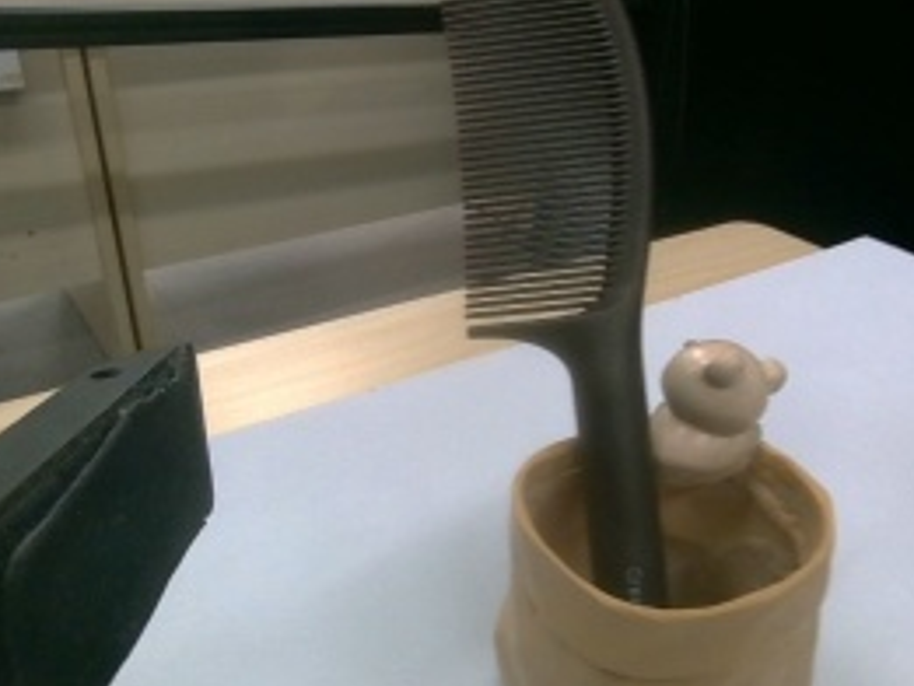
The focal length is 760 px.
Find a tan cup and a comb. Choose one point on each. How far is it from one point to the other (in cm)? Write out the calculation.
Tan cup: pixel (677, 673), depth ≈ 15.8 cm
Comb: pixel (544, 57), depth ≈ 19.1 cm
Gap in the image plane ≈ 14.2 cm
Depth gap = 19.1 - 15.8 = 3.3 cm
Straight-line distance = sqrt(gap in the image plane^2 + depth gap^2) = sqrt(14.2^2 + 3.3^2) = 14.6 cm
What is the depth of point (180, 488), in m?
0.086
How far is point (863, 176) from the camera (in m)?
0.963
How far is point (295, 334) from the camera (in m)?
0.426
